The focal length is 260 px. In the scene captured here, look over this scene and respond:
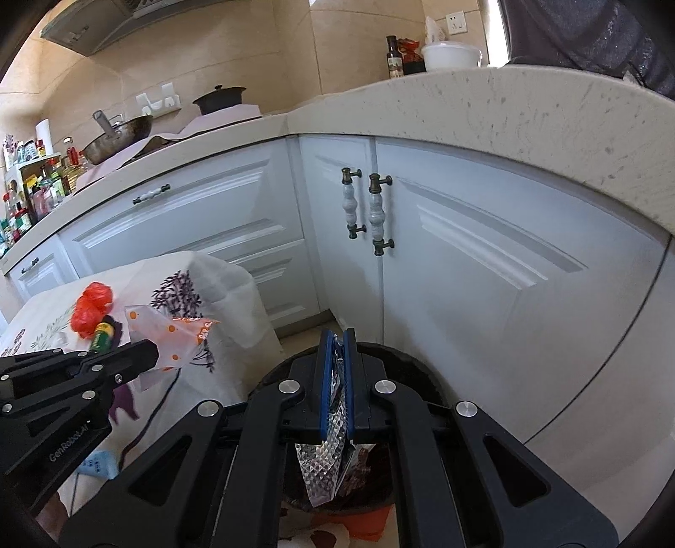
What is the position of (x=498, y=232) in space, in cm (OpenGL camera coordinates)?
(13.2, 3.2, -18.5)

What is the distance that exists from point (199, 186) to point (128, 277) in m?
0.357

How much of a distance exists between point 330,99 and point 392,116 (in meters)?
0.156

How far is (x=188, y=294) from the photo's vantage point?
1.034 ft

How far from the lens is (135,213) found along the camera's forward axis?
1.738 ft

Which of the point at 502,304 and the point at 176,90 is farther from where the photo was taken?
the point at 176,90

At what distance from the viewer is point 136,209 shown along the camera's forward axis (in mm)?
528

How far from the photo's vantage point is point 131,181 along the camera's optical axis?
47.7 centimetres

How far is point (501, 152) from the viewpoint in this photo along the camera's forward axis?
12.7 centimetres

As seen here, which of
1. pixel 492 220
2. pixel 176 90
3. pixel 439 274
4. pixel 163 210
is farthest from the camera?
pixel 176 90

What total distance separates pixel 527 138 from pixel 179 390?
37.8 centimetres

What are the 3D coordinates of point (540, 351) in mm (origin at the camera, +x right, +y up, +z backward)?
(171, -68, -164)

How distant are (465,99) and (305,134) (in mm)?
502

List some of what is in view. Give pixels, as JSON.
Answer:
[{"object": "silver wrapper", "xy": [323, 468]}]

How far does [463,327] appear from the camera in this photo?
26.5 centimetres

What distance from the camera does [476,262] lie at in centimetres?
22.0

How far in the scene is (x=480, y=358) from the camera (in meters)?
0.247
